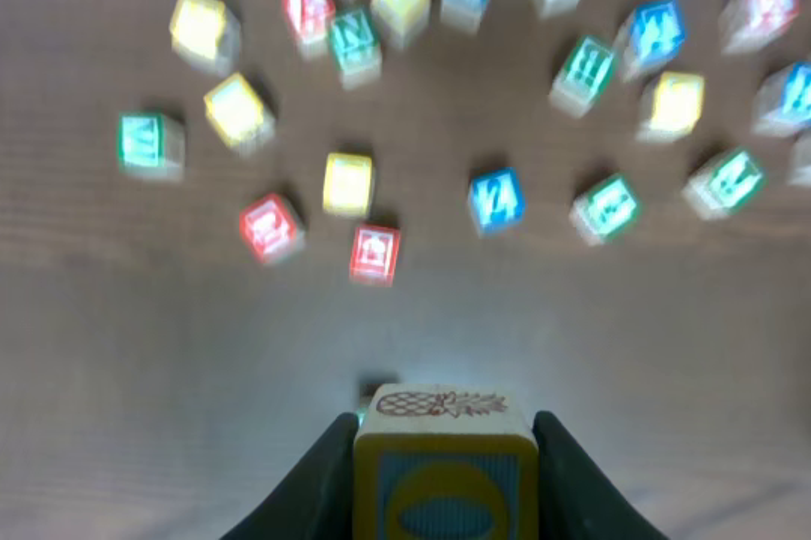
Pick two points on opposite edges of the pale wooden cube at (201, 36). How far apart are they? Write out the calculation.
Actual span ≈ 4.4 cm
Opposite edges: (172, 36), (239, 36)
Span in pixels = 239 - 172 = 67 px
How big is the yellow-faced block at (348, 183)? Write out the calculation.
Actual span ≈ 3.9 cm
Opposite edges: (348, 155), (348, 215)
Span in pixels = 215 - 155 = 60 px
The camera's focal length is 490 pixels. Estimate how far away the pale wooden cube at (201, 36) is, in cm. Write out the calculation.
Distance from the camera = focal length · actual span / span in pixels = 490 · 4.4 / 67 = 32.2 cm
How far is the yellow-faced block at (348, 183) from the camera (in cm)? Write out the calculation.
Distance from the camera = focal length · actual span / span in pixels = 490 · 3.9 / 60 = 31.9 cm
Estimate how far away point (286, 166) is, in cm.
35.0
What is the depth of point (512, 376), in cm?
35.7
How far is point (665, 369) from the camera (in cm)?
35.9
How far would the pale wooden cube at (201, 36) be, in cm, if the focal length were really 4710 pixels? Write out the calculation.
Distance from the camera = focal length · actual span / span in pixels = 4710 · 4.4 / 67 = 309.3 cm
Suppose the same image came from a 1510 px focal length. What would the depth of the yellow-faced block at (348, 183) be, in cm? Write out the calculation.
Distance from the camera = focal length · actual span / span in pixels = 1510 · 3.9 / 60 = 98.2 cm
